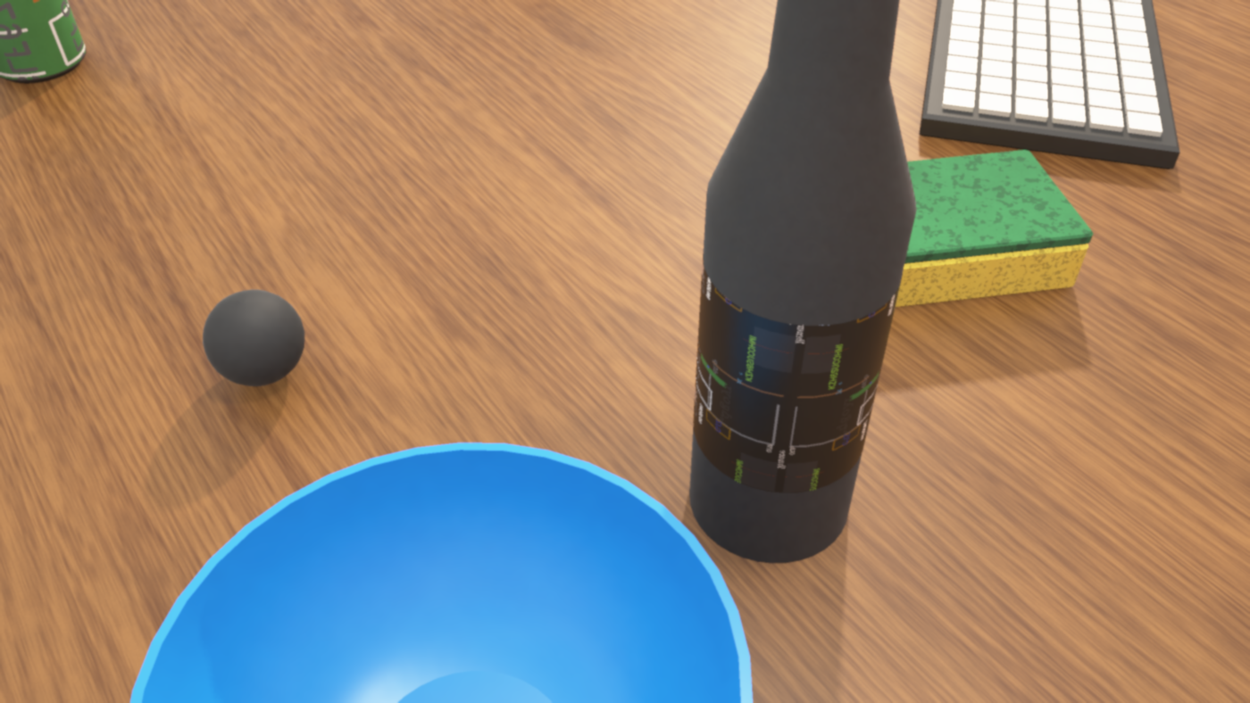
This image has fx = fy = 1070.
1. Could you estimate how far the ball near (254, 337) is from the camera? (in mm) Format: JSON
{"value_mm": 422}
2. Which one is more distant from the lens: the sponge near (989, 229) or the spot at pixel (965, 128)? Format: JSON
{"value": "spot at pixel (965, 128)"}
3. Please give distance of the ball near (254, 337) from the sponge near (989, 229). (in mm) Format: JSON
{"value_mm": 314}
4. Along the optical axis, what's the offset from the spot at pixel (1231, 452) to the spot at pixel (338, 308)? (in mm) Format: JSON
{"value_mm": 65}
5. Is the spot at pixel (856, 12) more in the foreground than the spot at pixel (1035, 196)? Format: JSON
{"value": true}
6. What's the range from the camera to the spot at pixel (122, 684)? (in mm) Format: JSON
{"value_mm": 350}
